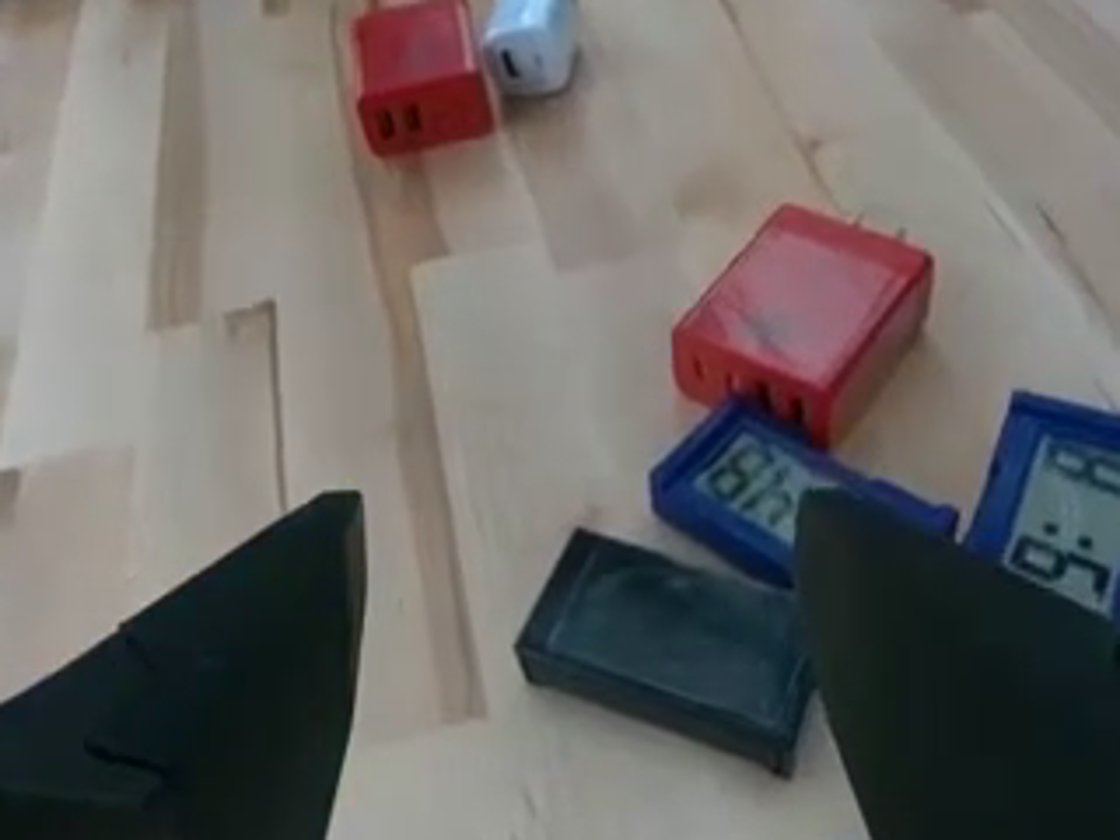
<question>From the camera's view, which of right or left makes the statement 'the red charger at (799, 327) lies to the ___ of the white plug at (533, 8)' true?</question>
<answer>Right.</answer>
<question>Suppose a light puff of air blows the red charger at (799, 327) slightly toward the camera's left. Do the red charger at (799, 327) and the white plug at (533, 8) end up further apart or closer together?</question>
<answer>Closer together.</answer>
